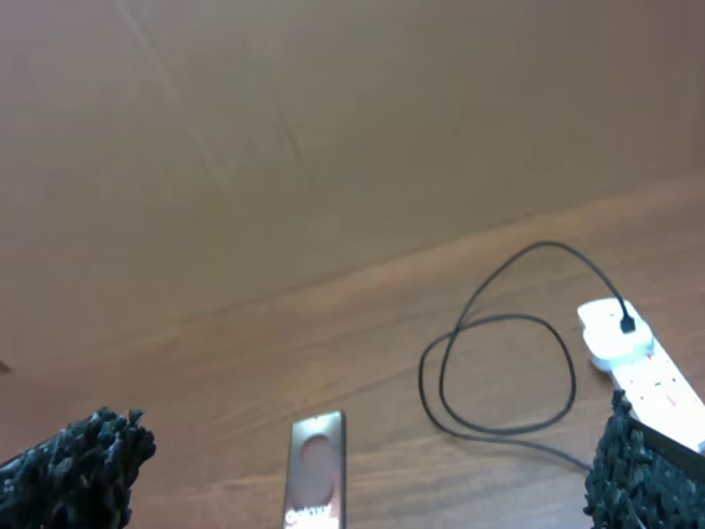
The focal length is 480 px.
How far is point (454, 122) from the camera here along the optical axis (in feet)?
2.392

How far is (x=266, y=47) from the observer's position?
673 mm

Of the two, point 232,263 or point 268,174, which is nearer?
point 268,174

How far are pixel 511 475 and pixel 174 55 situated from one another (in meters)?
0.699

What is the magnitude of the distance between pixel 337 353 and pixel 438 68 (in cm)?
45.3

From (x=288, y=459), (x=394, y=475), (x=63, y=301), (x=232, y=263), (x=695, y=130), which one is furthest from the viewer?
(x=63, y=301)

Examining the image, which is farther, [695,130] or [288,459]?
[695,130]

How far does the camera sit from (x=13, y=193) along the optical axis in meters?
0.822

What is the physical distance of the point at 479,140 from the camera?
74.6cm

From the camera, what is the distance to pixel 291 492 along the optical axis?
1.950ft

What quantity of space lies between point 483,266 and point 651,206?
0.278 metres

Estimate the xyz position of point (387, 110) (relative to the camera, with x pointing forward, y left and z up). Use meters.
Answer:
(0.723, -0.053, 0.234)

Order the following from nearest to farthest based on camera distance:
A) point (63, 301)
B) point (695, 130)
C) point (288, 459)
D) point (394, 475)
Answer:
point (394, 475)
point (288, 459)
point (695, 130)
point (63, 301)

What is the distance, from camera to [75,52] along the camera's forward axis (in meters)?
0.683

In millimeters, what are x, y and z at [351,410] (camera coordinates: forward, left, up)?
(659, 0, -201)

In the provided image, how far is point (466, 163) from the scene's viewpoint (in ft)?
2.528

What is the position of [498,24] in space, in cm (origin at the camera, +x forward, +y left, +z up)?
(64.4, -20.2, 33.1)

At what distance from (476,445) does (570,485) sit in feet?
0.354

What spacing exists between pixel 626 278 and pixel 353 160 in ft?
1.448

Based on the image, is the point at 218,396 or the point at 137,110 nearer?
the point at 137,110

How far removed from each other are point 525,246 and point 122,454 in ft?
2.487

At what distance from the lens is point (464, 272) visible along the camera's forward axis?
78.0 centimetres

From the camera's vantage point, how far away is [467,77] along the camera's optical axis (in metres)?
0.689
